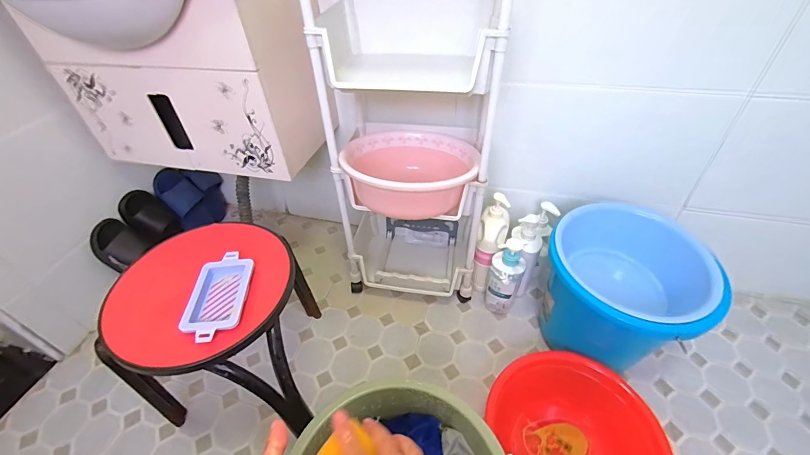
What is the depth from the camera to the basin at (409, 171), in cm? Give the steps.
Edge pixels: (339, 165), (478, 174)
Real size parallel to the image plane: about 33.7 cm
Size in the image = sqrt((478 - 339)^2 + (174 - 165)^2) = 139 px
Focal length: about 370 px
Depth = focal length * real size / size in the image = 370 * 33.7 / 139 = 89.7 cm
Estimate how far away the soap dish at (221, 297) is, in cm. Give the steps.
Edge pixels: (237, 251), (200, 343)
Real size parallel to the image plane: about 15.5 cm
Size in the image = sqrt((237 - 200)^2 + (343 - 251)^2) = 99 px
Depth = focal length * real size / size in the image = 370 * 15.5 / 99 = 57.9 cm
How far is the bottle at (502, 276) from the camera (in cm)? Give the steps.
Edge pixels: (515, 237), (495, 313)
Real size parallel to the image plane: about 20.3 cm
Size in the image = sqrt((515 - 495)^2 + (313 - 237)^2) = 79 px
Depth = focal length * real size / size in the image = 370 * 20.3 / 79 = 95.1 cm
